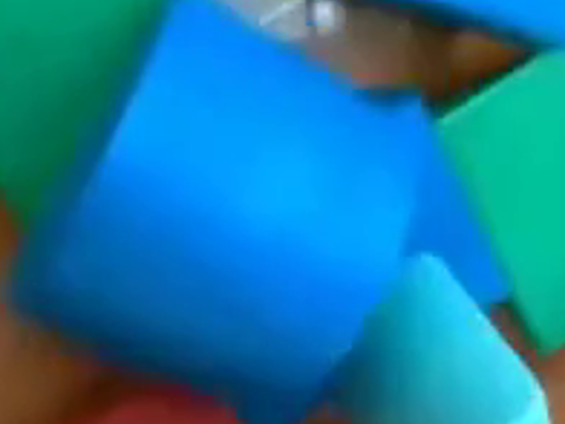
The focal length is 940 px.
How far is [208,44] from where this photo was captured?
9.4cm

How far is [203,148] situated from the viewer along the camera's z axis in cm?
9.0

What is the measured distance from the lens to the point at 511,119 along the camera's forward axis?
117 mm

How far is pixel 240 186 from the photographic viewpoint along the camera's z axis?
0.297ft

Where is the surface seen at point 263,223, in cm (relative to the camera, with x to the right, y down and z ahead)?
(-0.1, 0.1, 9.1)

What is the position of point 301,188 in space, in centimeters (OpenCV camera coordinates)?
(0.2, -0.2, 9.1)

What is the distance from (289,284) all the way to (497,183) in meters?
0.040

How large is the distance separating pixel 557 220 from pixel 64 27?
6.6 cm

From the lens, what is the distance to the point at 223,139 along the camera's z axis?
0.091m

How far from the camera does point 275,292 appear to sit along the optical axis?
9.0 cm

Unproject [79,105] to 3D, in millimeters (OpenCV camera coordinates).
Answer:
(-20, -10, 98)

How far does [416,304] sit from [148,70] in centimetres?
3.7

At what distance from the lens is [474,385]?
0.094 metres

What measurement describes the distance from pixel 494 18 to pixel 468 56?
0.031m

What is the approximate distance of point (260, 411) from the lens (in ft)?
0.339

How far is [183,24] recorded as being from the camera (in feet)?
0.307
